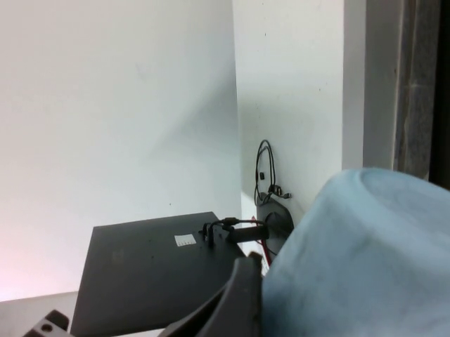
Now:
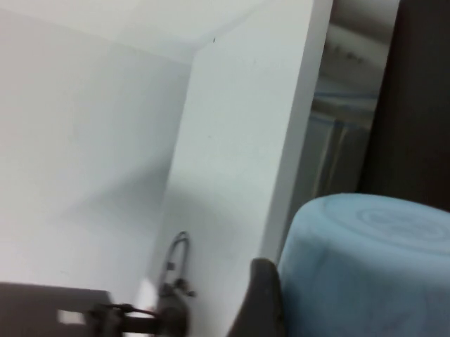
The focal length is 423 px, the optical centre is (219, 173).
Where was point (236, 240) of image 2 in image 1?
[317, 133]
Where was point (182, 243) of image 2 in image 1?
[265, 152]
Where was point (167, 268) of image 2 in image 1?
[258, 178]
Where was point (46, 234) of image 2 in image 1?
[143, 174]
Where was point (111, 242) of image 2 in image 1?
[202, 167]
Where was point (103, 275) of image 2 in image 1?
[204, 198]
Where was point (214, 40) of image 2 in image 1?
out of view
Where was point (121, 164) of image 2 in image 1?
[190, 91]
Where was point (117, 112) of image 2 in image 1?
[171, 40]
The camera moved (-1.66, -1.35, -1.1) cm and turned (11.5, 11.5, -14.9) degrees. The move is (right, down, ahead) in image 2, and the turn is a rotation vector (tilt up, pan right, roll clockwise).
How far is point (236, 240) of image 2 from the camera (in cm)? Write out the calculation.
In image 1: (317, 133)
Lens distortion: small
Corrected for the turn = (317, 133) rotated by (-11.5, -11.5, 14.9) degrees = (227, 233)
Disparity in x = 227 - 236 = -9 px, too small to triangulate
Depth by eye ≈ 72.3 cm
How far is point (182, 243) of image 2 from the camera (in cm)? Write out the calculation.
In image 1: (265, 152)
Lens distortion: small
Corrected for the turn = (265, 152) rotated by (-11.5, -11.5, 14.9) degrees = (173, 238)
Disparity in x = 173 - 182 = -9 px, too small to triangulate
Depth by eye ≈ 96.6 cm
